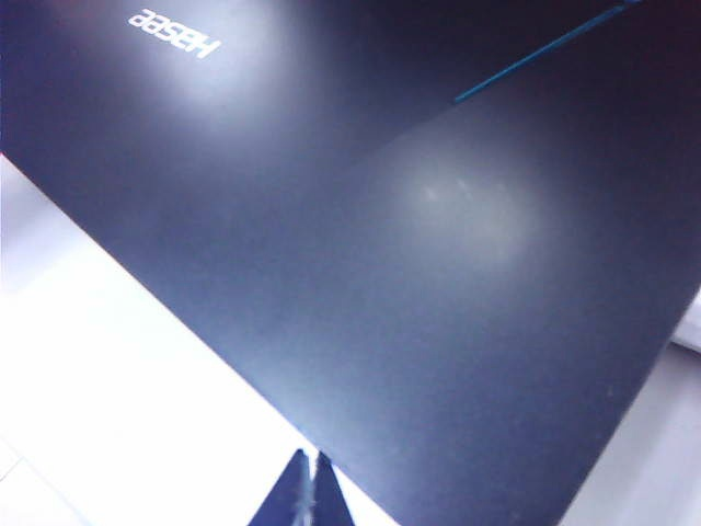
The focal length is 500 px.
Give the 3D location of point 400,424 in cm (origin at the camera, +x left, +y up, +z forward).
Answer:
(-0.8, -3.1, 9.6)

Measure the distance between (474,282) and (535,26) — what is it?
97 mm

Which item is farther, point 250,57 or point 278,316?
point 250,57

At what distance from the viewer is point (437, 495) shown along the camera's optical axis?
0.088 metres

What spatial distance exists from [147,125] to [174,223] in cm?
4.4

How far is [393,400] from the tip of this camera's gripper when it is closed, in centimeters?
1.9

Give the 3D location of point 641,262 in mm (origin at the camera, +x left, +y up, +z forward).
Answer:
(-61, 0, 108)

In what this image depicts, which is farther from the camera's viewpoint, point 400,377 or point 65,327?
point 65,327

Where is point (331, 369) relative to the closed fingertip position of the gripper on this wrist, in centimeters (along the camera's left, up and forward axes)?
(-0.4, 1.4, 0.9)

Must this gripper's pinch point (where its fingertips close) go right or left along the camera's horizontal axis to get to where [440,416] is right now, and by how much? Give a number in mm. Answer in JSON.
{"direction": "right", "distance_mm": 25}

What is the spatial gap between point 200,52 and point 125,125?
39mm

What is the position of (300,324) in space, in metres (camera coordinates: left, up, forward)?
(0.013, -0.014, 0.111)

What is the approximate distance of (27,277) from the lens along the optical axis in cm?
20.3

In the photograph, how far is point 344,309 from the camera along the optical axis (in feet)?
0.366

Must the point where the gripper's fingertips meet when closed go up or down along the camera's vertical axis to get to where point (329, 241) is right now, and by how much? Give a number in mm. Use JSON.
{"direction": "up", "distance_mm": 42}

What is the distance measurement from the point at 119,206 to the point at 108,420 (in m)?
0.073

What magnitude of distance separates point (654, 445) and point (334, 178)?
107mm

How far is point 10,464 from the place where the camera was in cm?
15.9

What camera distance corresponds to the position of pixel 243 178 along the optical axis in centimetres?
13.9

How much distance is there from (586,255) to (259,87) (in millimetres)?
111

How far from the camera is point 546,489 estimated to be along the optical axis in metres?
0.086

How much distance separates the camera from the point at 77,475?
15.4 centimetres

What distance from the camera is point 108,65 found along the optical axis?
0.590 ft

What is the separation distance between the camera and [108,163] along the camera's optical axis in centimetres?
15.1
